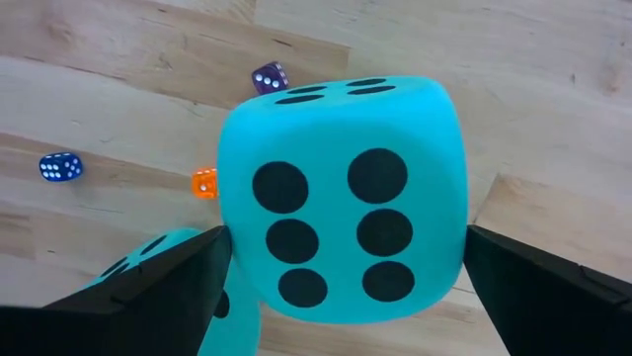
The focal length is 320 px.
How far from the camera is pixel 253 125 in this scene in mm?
93

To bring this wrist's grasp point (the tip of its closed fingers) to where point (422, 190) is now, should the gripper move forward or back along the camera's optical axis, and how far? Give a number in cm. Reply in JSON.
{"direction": "back", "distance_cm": 1.8}

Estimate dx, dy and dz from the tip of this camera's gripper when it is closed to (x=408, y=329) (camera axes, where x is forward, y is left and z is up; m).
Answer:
(0.108, -0.051, -0.083)

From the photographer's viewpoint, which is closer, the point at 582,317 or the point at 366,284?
the point at 582,317

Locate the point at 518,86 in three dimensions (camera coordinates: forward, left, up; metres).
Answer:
(0.154, -0.098, 0.046)

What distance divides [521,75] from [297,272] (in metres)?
0.140

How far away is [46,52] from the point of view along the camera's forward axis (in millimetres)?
167

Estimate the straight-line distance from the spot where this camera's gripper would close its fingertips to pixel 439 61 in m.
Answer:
0.100

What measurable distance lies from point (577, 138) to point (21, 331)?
0.212 metres

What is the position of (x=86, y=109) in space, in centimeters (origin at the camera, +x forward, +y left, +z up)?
(17.7, 13.0, 4.0)

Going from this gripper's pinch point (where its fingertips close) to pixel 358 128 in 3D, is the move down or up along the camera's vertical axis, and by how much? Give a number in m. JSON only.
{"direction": "up", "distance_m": 0.033}

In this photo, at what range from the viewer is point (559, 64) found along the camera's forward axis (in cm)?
14.9

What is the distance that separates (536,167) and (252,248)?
0.155 metres

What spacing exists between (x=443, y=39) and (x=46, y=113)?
21.8 centimetres

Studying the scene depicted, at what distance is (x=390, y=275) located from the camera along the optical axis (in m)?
0.102

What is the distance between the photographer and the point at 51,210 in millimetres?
205

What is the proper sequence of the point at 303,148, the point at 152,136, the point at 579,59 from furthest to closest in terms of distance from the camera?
the point at 152,136, the point at 579,59, the point at 303,148

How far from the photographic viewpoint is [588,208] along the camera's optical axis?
0.175 m

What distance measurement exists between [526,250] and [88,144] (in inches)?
8.61

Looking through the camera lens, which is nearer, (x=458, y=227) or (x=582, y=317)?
(x=582, y=317)

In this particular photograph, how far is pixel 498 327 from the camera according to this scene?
0.293 feet

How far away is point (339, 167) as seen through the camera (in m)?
0.091

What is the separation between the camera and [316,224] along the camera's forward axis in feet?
0.322

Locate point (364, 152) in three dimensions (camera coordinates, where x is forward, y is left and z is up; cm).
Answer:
(8.9, -1.3, 0.8)

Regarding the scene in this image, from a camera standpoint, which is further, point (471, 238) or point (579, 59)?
point (579, 59)

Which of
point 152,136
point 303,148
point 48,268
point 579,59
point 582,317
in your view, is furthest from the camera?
point 48,268

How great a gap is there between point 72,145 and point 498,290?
0.224 metres
